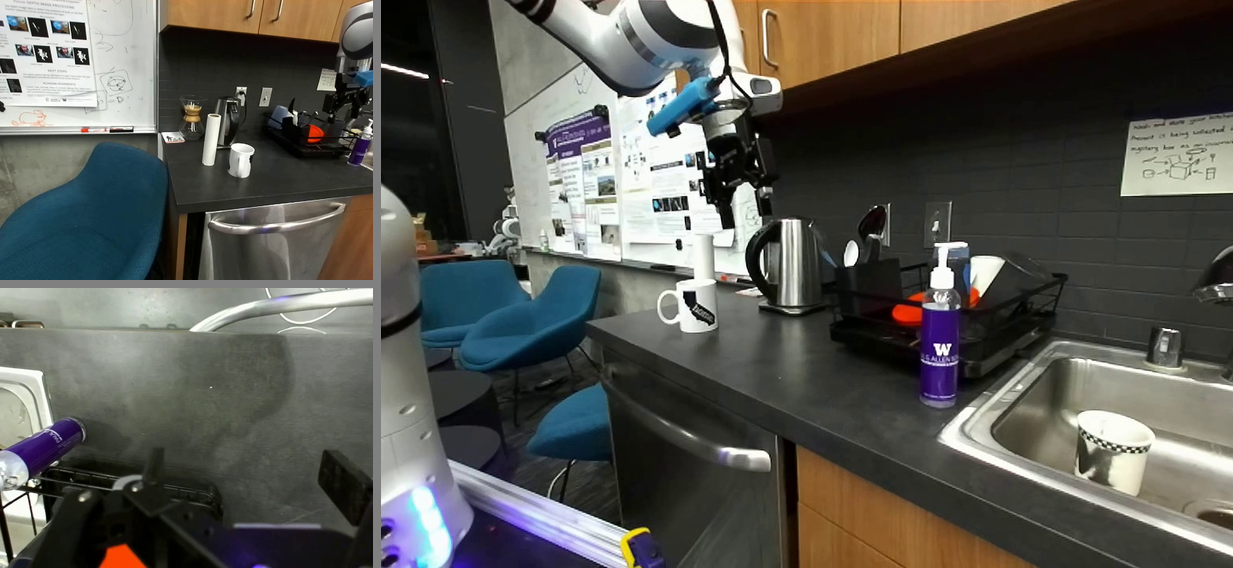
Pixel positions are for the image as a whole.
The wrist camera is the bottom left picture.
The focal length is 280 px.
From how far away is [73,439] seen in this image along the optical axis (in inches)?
16.91

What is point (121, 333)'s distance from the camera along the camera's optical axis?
393 mm

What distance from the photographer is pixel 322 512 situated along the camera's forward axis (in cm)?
41.8

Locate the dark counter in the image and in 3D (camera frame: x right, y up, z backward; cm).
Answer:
[253, 416], at (9.2, 1.6, -39.3)

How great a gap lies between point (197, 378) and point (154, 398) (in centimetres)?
7.1

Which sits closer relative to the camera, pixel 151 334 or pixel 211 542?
pixel 211 542

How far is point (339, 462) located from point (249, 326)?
3.575 feet

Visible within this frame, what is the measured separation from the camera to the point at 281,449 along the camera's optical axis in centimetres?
40.0

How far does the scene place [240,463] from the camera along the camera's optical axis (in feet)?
1.380

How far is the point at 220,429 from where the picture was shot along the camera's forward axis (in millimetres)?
410

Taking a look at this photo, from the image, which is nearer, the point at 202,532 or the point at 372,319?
the point at 202,532

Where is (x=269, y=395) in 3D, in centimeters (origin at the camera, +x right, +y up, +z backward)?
(11.1, 4.4, -37.8)

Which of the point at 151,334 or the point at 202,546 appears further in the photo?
the point at 151,334

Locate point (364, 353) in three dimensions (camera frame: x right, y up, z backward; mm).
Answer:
(213, 89, -338)

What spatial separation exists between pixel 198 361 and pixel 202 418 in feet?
0.266

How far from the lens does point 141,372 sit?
0.407 meters

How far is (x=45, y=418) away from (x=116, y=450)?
13.0cm

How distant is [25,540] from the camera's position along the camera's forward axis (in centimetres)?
64.4
